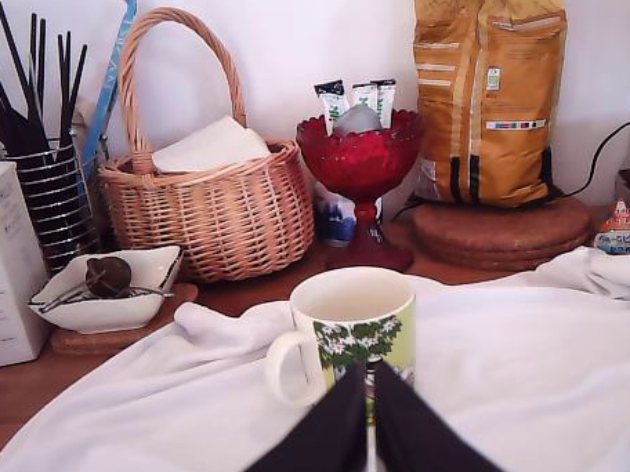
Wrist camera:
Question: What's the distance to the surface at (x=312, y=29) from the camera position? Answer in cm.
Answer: About 76 cm from the camera.

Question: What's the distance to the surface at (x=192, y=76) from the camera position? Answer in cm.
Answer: About 82 cm from the camera.

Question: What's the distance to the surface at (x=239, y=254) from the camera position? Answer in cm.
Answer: About 67 cm from the camera.

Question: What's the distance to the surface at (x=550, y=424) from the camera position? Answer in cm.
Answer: About 39 cm from the camera.

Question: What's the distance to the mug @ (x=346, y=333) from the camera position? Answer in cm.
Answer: About 35 cm from the camera.

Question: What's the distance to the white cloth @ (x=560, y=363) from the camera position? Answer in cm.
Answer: About 45 cm from the camera.

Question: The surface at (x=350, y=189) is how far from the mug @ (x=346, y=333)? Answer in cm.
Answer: Best guess: 32 cm.

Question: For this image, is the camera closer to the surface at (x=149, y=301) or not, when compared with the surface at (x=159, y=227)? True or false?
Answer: true

